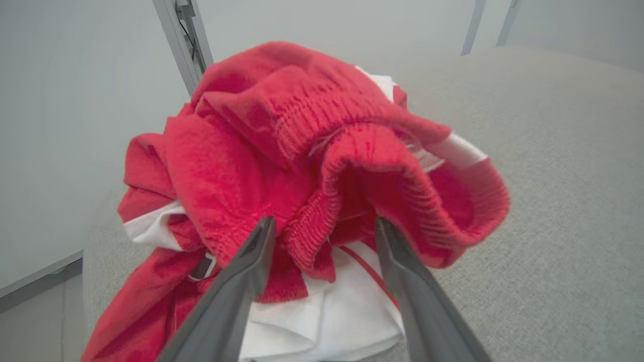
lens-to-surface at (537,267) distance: 15.7 centimeters
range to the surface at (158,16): 42.1 centimeters
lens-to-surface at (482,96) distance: 33.9 centimeters
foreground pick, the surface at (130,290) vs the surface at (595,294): The surface at (130,290)
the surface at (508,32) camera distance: 83.8 centimeters
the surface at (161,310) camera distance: 12.8 centimeters
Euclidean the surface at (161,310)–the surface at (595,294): 25.3 centimeters
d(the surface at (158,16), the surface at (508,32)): 107.4 centimeters
